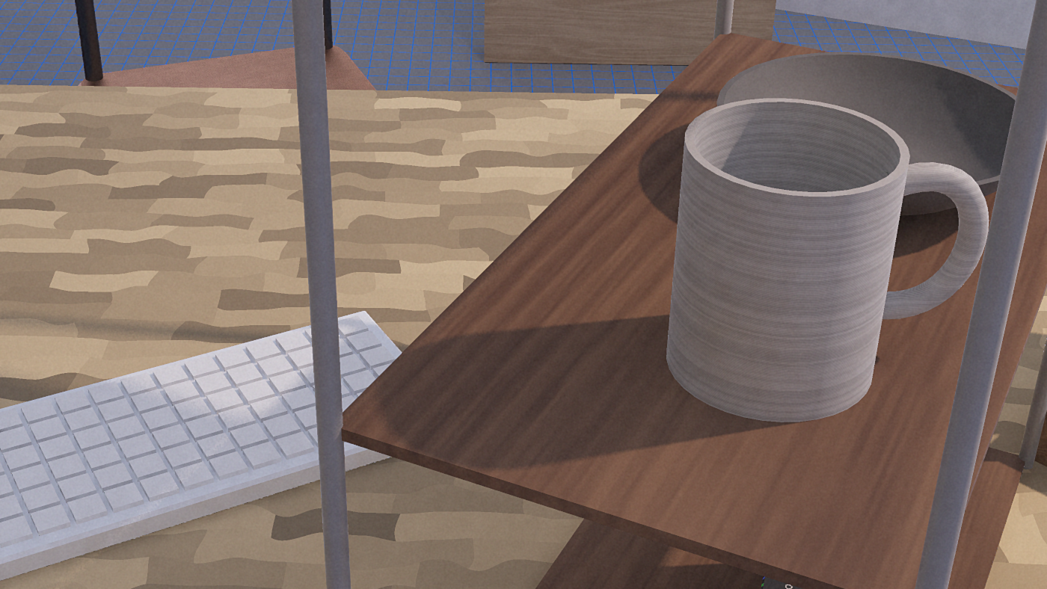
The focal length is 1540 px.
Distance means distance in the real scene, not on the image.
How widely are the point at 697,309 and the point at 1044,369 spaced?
0.383 meters

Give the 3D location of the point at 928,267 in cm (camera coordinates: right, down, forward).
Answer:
(16.1, -1.1, 61.2)

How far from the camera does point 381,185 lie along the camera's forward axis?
113.5 cm

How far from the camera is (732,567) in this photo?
779mm

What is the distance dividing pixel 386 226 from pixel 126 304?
0.192 meters

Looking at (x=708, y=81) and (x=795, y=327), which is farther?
(x=708, y=81)

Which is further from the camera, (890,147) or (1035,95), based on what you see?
(890,147)

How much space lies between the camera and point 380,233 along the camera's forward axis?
1.074m

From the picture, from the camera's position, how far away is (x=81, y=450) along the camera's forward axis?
831 mm

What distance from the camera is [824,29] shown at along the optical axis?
3.938 meters

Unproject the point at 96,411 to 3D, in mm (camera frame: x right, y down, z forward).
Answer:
(-240, 66, 865)

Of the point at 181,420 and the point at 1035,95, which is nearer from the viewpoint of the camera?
the point at 1035,95

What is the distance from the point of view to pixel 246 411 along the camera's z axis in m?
0.863

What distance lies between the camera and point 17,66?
11.890ft

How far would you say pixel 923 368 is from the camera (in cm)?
55.1

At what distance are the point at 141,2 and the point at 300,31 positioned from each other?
3736mm

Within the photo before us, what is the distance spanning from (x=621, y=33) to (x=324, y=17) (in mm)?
1264

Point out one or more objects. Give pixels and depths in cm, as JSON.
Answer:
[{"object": "mug", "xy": [798, 257], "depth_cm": 48.8}]
